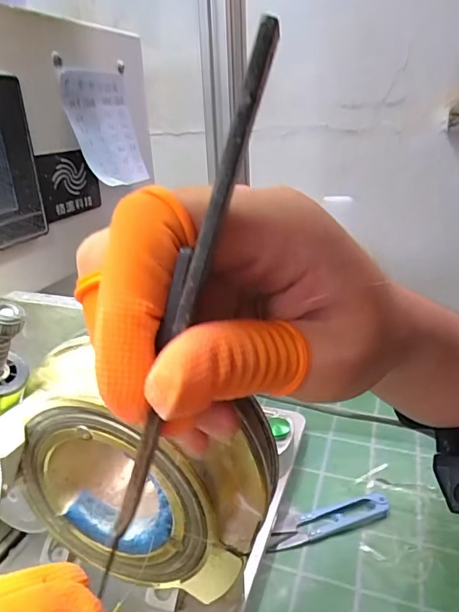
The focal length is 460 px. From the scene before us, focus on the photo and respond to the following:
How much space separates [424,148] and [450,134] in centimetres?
4.5

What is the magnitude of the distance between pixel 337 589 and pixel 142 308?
0.28m

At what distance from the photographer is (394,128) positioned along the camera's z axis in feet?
2.06

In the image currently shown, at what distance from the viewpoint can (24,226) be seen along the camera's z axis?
0.26 meters

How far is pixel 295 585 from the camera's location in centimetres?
30.4

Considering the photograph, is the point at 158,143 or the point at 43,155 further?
the point at 158,143

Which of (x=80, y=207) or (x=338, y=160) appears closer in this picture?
(x=80, y=207)

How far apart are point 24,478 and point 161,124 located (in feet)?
1.91

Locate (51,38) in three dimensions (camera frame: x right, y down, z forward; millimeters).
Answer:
(-102, -154, 264)

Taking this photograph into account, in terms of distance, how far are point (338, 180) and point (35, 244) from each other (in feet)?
1.65

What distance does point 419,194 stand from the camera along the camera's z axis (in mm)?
627

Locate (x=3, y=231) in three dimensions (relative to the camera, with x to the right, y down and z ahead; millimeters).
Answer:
(-119, -39, 242)

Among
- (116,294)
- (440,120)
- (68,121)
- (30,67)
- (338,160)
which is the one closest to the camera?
(116,294)

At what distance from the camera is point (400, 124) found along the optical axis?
636mm

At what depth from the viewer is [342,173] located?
661mm

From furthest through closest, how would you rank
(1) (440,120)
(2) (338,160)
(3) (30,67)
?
(2) (338,160)
(1) (440,120)
(3) (30,67)

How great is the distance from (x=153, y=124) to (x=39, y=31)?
43.7 centimetres

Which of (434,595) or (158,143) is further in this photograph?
(158,143)

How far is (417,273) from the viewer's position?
673 mm

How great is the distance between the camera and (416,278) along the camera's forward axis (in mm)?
676

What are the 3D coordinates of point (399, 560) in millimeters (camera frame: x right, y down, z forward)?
(117, 175, 315)

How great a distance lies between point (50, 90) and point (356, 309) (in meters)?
0.24

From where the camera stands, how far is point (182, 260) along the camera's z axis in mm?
110
